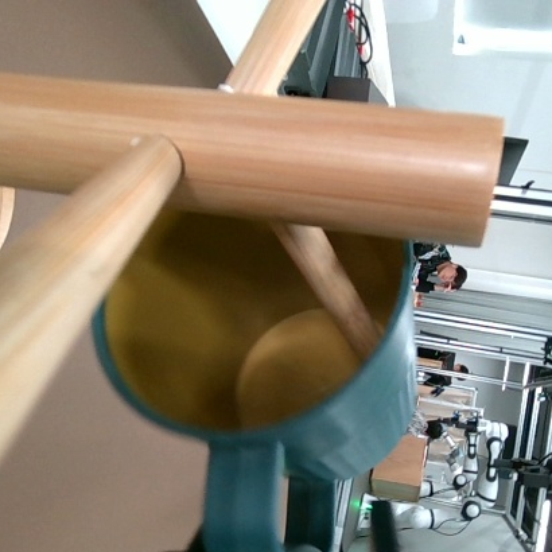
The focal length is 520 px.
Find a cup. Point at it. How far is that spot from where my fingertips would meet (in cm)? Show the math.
Where the fingertips would meet: pixel (303, 526), depth ≈ 16.4 cm
Cup: pixel (217, 342), depth ≈ 15.8 cm
Ahead = object depth - fingertip depth = 15.8 - 16.4 = -0.6 cm
Right of the fingertips ≈ -2.6 cm
Down from the fingertips ≈ -5.8 cm
Distance = √(ahead² + right² + down²) = √((-0.6)² + (-2.6)² + (-5.8)²) = 6.4 cm
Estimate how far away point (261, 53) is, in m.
0.105
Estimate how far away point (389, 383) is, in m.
0.119
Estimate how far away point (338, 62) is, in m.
0.901
